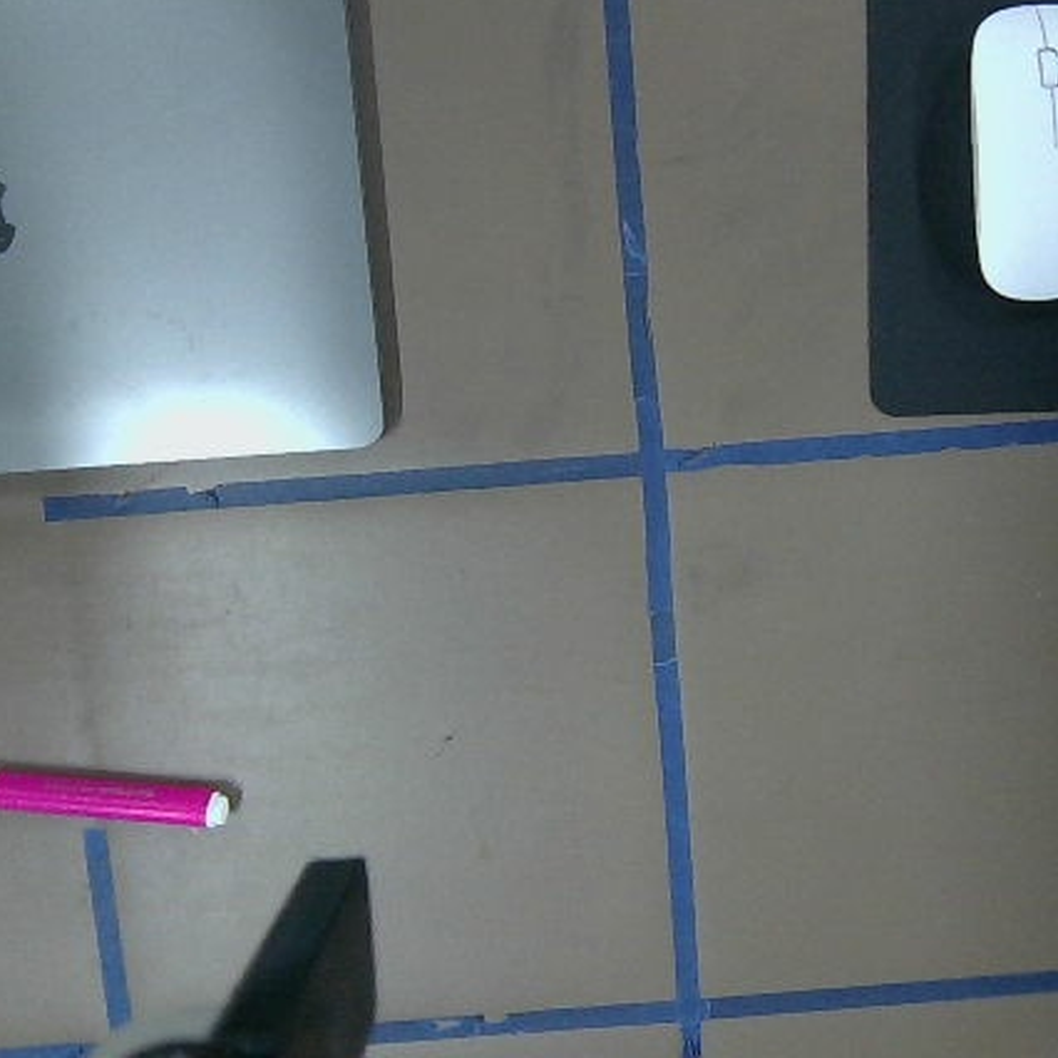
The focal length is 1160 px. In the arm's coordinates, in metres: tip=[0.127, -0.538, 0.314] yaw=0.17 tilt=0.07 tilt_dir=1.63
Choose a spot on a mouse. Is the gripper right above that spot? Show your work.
Mouse: at (1049, 150)
Spot straight below the gripper: (655, 567)
Offset right in the image ≈ 0.151 m
Offset up in the image ≈ 0.161 m
Image right, in the arm's axes = (cos(yaw), sin(yaw)) = (cos(0.17), sin(0.17)) = (0.986, 0.169)
Image up, in the arm's axes = (-sin(yaw), cos(yaw)) = (-0.169, 0.986)
Move = offset right * image right + offset up * image up = 0.151 * (0.986, 0.169) + 0.161 * (-0.169, 0.986) = (0.122, 0.184) m
Goal = tip + move = (0.127, -0.538) + (0.122, 0.184) = (0.249, -0.354) m
Distance to move = sqrt(0.122^2 + 0.184^2) = 0.221 m
Lined up (within 0.02 m)? 0.221 >= 0.02, so no
